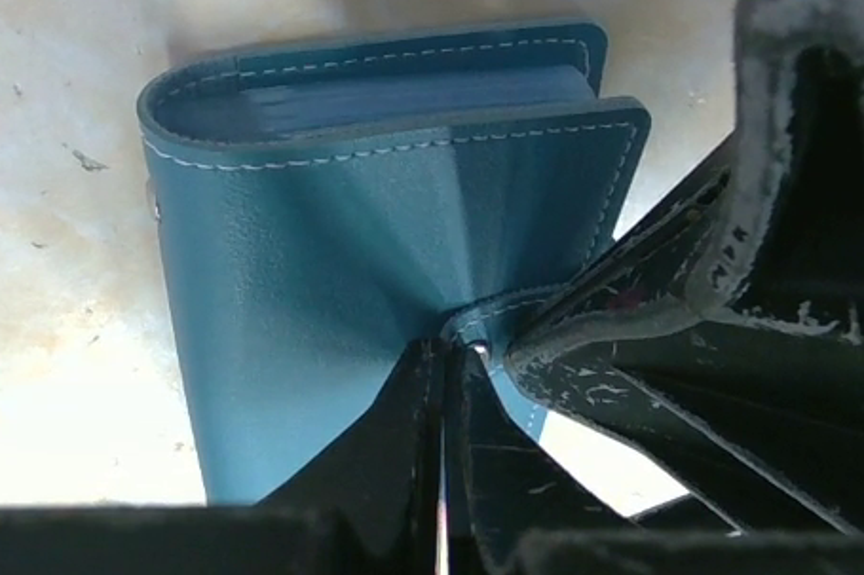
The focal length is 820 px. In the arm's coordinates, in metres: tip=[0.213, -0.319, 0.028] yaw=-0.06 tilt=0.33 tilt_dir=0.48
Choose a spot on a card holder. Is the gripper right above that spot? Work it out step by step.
Card holder: pixel (325, 222)
Spot straight below the gripper: (411, 294)
Offset right in the image: about -0.018 m
Offset up in the image: about 0.035 m
Image right, in the arm's axes = (cos(yaw), sin(yaw)) = (cos(-0.06), sin(-0.06)) = (0.998, -0.060)
Image up, in the arm's axes = (-sin(yaw), cos(yaw)) = (0.060, 0.998)
Move = offset right * image right + offset up * image up = -0.018 * (0.998, -0.060) + 0.035 * (0.060, 0.998) = (-0.016, 0.036) m
Target = tip + move = (0.213, -0.319) + (-0.016, 0.036) = (0.197, -0.283) m
Distance to move = sqrt((-0.016)^2 + 0.036^2) = 0.039 m
Lined up (within 0.02 m)? 0.039 >= 0.02, so no
